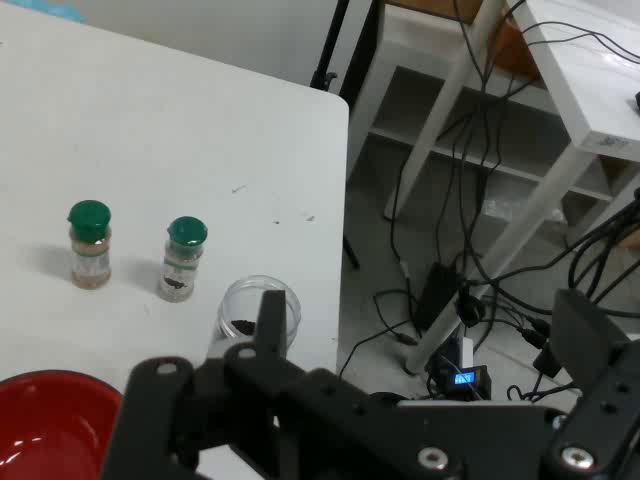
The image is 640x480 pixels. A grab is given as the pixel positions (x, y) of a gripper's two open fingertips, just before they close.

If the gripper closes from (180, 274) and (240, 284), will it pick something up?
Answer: No

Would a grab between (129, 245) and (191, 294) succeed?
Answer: No

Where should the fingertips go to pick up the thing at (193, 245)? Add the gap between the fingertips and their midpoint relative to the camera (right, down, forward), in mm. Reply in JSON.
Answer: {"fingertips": [[155, 245], [214, 254]], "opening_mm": 59, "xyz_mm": [-137, 10, 610]}

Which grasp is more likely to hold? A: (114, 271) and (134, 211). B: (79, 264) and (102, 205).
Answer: B

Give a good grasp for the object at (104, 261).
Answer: [[56, 233], [122, 233]]

